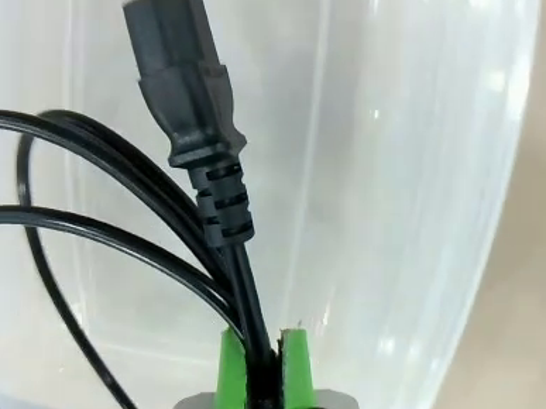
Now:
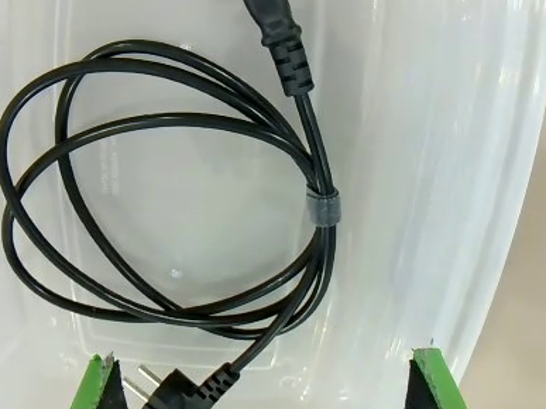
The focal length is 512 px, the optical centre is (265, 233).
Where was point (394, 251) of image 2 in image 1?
[395, 255]
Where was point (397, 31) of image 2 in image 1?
[400, 35]
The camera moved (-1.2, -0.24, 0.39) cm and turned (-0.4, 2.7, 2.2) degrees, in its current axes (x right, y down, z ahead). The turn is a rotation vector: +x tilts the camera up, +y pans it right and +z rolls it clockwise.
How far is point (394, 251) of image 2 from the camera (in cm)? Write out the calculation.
Same point in image 1: (395, 255)
Lens distortion: small
With the camera's turn undone = (395, 255) rotated by (0.4, -2.7, -2.2) degrees = (370, 247)
Parallax in x = 370 - 394 = -24 px
Pixels from centre = 370 - 265 = 105 px
Depth = (focal length * move right - pixels from centre * move ahead) / parallax = (512 * (-1.2) - 105 * 0.39) / (-24) = (-614.4 - 40.95) / (-24) = -655.35 / (-24) = 27.3 cm
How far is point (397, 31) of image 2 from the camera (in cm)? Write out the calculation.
Same point in image 1: (400, 35)
Lens distortion: too large to triangulate
Depth: about 22.0 cm
